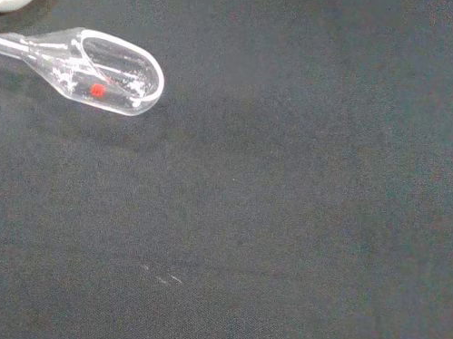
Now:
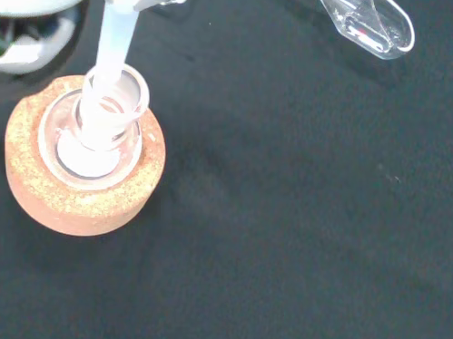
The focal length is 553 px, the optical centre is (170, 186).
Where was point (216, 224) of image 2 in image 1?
out of view
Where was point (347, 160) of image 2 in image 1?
[97, 276]
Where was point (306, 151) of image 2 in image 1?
[29, 284]
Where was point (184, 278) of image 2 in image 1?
out of view
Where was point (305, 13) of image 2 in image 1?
[12, 84]
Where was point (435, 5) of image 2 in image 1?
[198, 27]
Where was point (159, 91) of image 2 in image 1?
out of view
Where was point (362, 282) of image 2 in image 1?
out of view
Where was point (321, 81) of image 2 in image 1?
[46, 170]
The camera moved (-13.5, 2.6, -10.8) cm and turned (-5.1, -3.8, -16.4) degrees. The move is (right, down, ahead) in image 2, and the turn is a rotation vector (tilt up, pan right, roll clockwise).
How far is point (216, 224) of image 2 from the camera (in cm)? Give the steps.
Same point in image 1: out of view, so can't triangulate
Depth by eye ≈ 31.3 cm
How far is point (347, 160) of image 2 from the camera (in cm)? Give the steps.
Same point in image 1: (97, 276)
Lens distortion: small
Corrected for the turn = (97, 276) rotated by (5.1, 3.8, 16.4) degrees = (119, 208)
Shift in x = 119 − 347 = -228 px
Pixels from centre = 119 − 170 = -51 px
Depth = (focal length × move right − pixels from centre × move ahead) / shift = (553 × (-13.5) − (-51) × (-10.8)) / (-228) = (-7465.5 − 550.8) / (-228) = -8016.3 / (-228) = 35.2 cm
